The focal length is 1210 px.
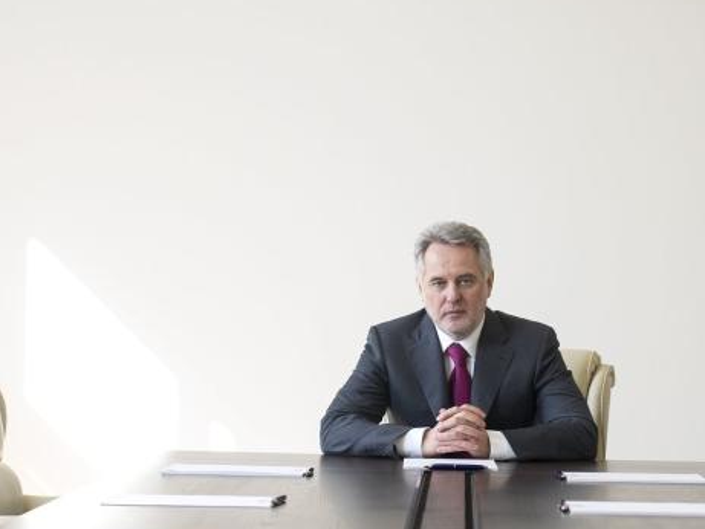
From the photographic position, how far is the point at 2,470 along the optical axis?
171 inches

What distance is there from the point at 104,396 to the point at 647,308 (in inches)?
121

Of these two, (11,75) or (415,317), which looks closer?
(415,317)

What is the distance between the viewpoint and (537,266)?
6669 millimetres

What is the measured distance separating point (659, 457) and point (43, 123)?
3938mm

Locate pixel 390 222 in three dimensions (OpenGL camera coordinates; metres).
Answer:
(0.21, 0.23, -6.74)

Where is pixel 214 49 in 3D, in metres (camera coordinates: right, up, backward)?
(-0.76, 1.19, -6.89)

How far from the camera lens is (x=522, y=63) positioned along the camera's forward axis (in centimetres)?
676

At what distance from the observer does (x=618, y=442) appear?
21.7ft

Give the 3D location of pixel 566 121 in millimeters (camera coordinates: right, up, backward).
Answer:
(1192, 794, -6725)

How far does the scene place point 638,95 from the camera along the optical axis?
6.73 metres

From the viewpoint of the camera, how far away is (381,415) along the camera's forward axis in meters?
4.42

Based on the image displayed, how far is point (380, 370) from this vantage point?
442 cm

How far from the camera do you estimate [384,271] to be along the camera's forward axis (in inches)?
264

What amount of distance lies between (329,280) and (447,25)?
1.56 metres

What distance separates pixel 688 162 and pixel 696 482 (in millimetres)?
3588

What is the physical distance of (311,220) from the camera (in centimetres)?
678

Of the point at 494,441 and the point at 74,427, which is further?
the point at 74,427

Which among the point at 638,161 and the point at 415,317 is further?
the point at 638,161

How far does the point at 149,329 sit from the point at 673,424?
2.97 m

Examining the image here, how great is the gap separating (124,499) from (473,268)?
1.73m
